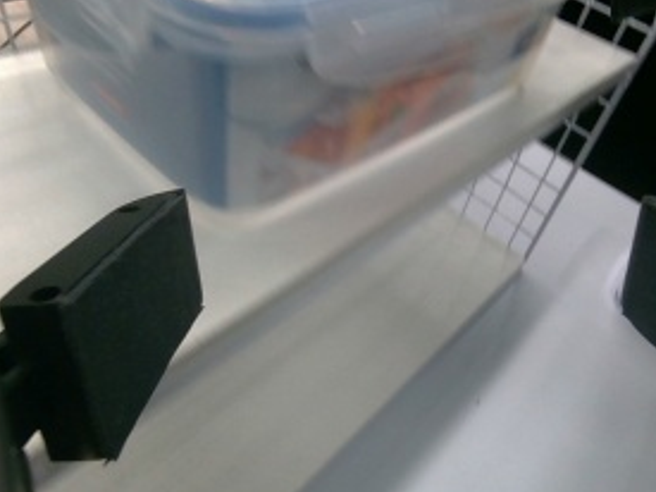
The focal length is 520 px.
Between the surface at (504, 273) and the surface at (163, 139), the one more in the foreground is the surface at (163, 139).
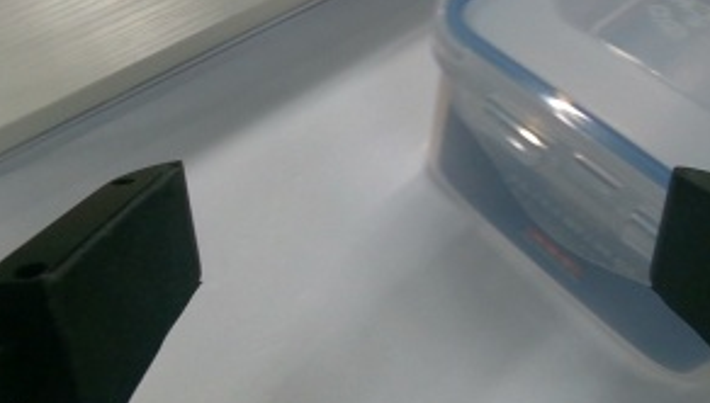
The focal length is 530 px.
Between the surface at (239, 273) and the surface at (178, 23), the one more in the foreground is the surface at (239, 273).
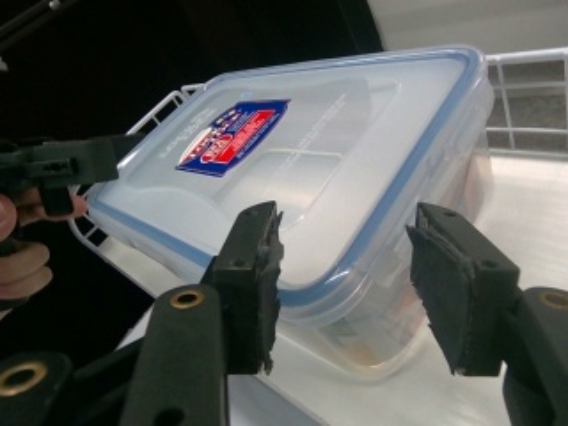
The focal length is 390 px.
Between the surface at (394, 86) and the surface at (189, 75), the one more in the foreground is the surface at (394, 86).
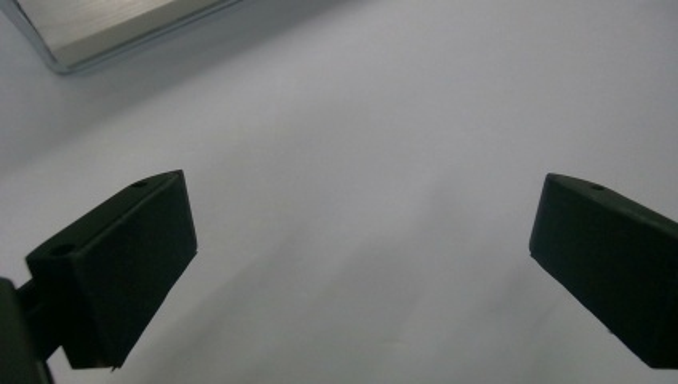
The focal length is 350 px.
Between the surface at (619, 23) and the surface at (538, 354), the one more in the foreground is the surface at (538, 354).
